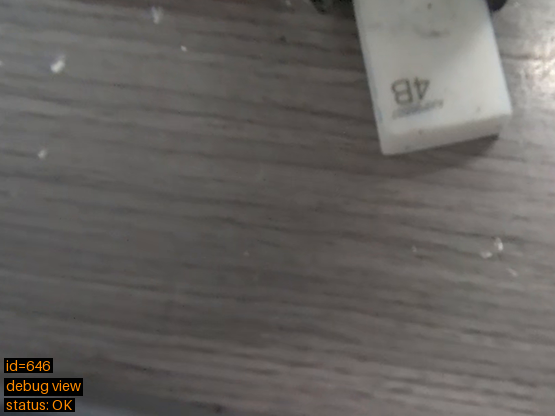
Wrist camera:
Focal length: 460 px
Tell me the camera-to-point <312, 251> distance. About 8.8 centimetres.
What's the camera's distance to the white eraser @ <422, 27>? About 8.1 centimetres.
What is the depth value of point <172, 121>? About 10.1 centimetres.
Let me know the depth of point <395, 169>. About 8.8 centimetres.
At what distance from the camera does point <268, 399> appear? About 8.4 centimetres.
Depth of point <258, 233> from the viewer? About 9.2 centimetres.
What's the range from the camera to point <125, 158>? About 10.1 centimetres.
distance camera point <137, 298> About 9.4 centimetres.
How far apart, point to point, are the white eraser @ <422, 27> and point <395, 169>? About 2.4 centimetres.
